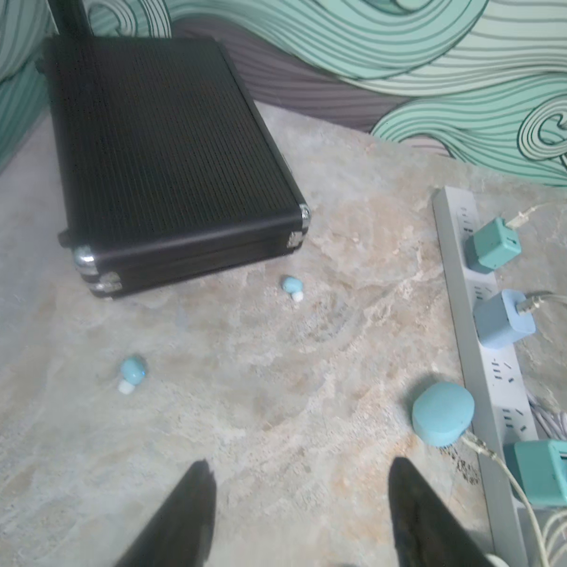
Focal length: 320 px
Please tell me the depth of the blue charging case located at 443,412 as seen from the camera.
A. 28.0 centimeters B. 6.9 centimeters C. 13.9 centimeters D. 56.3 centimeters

A.

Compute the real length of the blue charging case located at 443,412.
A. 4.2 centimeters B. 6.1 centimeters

B.

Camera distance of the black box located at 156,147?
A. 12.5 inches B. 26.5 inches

A.

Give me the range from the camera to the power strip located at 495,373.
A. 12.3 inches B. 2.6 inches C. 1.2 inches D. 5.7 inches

A.

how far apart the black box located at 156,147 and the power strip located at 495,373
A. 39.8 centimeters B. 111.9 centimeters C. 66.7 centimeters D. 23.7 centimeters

A.

